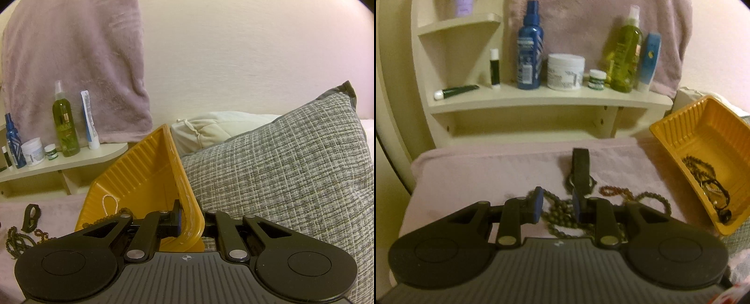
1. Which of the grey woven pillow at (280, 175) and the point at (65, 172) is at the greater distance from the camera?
The point at (65, 172)
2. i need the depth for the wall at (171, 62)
Roughly 40.4 cm
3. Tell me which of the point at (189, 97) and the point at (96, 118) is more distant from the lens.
The point at (189, 97)
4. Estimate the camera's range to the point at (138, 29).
Roughly 30.3 cm
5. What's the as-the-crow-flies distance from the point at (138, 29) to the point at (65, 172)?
Roughly 37.5 cm
